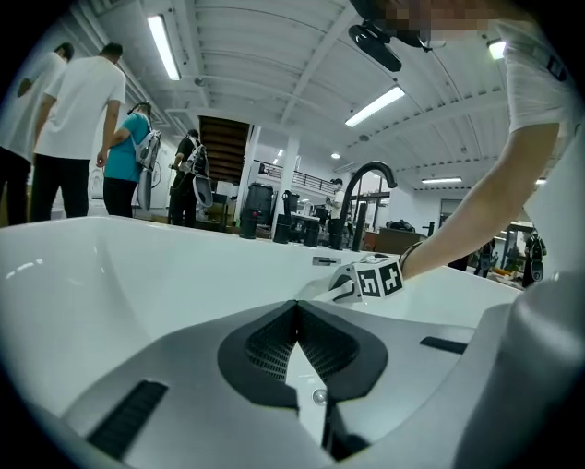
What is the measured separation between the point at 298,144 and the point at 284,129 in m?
0.447

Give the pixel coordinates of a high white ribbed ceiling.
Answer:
(274, 64)

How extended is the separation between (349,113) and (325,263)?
9.665 ft

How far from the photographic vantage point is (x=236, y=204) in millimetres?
2765

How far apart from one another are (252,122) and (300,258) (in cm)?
329.6

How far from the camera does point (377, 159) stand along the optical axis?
321.7 cm

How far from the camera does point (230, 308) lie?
1.163 ft

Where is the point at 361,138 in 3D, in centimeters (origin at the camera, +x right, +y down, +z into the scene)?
(131.6, -182.2, 216.4)

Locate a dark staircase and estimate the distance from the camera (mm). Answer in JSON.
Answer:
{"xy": [225, 147], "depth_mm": 3117}

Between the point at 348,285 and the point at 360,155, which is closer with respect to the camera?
the point at 348,285

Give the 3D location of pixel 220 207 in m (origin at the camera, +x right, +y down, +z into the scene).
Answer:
(-1.411, -0.534, 2.526)

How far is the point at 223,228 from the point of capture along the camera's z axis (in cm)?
250.4

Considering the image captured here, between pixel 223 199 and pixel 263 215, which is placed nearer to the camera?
pixel 223 199

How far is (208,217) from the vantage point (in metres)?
2.547

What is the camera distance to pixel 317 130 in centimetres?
273.9

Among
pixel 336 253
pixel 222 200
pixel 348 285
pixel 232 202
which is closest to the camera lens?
pixel 348 285

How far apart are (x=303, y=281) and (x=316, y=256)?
8.8 centimetres

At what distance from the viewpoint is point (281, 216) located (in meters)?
0.395

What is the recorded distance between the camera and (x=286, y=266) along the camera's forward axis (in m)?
0.390
